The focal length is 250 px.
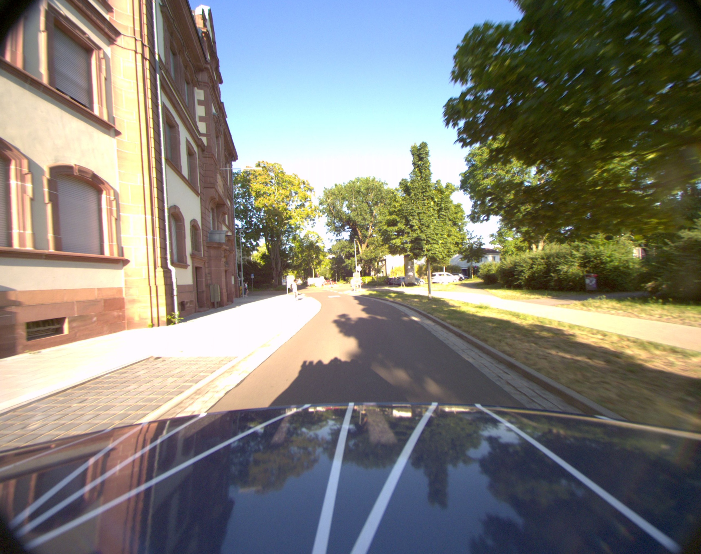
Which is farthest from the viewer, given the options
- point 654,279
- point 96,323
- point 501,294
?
point 501,294

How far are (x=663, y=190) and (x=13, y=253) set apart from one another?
12478 millimetres

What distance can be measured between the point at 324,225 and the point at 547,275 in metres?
50.4

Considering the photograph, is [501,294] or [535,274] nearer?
[535,274]

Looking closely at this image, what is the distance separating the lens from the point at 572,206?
11.1 feet

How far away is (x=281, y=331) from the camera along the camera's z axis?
321 inches

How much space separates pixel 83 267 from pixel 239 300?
15516mm

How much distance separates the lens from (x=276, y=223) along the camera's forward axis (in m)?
46.8

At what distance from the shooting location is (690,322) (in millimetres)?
6150

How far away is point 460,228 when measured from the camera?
77.4 feet

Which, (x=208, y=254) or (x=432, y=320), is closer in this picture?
(x=432, y=320)

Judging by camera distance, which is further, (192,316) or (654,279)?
(192,316)

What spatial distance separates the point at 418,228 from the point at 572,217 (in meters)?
9.66

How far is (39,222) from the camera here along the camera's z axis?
20.2 feet

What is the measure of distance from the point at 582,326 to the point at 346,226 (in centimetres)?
5194

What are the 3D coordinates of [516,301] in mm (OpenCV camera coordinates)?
(8313, 1107, 12460)

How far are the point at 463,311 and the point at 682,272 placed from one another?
6225 mm

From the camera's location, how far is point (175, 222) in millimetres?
11471

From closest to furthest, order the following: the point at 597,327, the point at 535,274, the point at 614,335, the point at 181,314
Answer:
the point at 614,335 < the point at 597,327 < the point at 181,314 < the point at 535,274

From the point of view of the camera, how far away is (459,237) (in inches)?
850

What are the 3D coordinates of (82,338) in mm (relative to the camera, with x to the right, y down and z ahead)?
(-7580, 1654, 6923)

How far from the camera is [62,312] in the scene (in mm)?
6510

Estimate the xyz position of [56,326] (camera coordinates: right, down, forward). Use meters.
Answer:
(-7.86, 1.24, 6.56)
